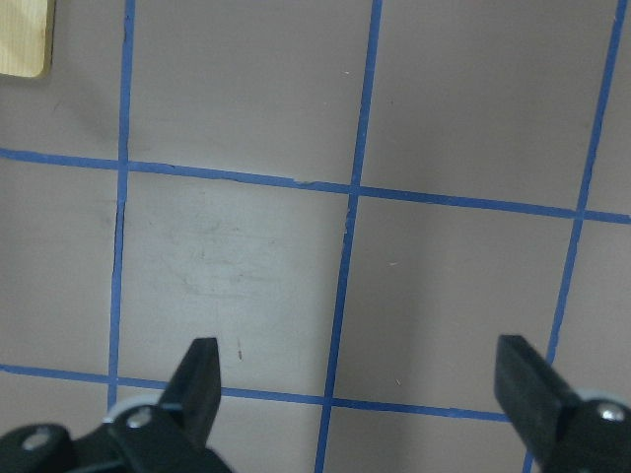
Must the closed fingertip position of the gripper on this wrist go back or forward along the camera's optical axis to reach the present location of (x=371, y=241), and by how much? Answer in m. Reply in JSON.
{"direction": "forward", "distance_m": 0.322}

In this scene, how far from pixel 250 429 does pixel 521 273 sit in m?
0.340

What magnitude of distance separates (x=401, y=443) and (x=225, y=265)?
28.1 cm

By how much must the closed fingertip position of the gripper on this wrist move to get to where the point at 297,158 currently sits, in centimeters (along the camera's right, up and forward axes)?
(-3.8, 11.6, 30.7)

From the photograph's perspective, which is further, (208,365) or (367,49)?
(367,49)

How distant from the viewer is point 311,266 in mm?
484

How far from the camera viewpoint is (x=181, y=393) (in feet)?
0.366

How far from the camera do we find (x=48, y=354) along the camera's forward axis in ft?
1.631

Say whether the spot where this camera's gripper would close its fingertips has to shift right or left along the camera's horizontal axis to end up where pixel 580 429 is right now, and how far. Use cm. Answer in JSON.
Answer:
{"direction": "right", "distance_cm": 4.1}

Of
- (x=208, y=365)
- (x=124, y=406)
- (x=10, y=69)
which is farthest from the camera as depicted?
(x=124, y=406)

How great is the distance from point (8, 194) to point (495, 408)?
0.566 metres

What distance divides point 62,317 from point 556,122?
1.811 feet

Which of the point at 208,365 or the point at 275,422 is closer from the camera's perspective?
the point at 208,365

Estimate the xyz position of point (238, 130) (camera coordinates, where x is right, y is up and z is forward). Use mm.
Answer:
(-85, 104, 462)

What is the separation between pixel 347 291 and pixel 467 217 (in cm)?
14.7

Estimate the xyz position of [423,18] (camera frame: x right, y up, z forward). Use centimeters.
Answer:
(9.7, 21.0, 44.6)

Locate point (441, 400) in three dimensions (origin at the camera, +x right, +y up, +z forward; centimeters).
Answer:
(13.0, -18.4, 51.0)

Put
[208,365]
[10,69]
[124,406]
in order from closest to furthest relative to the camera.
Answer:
[208,365] → [10,69] → [124,406]

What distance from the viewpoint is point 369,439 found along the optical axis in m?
0.517

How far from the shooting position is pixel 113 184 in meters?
0.469

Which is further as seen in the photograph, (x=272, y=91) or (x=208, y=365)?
(x=272, y=91)

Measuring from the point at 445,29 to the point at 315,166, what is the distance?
18.3 centimetres

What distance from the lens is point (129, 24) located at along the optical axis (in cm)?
44.5

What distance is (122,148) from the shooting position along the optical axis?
46.3 cm

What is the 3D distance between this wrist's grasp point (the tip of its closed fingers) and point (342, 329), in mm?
342

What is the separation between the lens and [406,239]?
1.578 ft

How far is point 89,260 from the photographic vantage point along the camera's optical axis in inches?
18.94
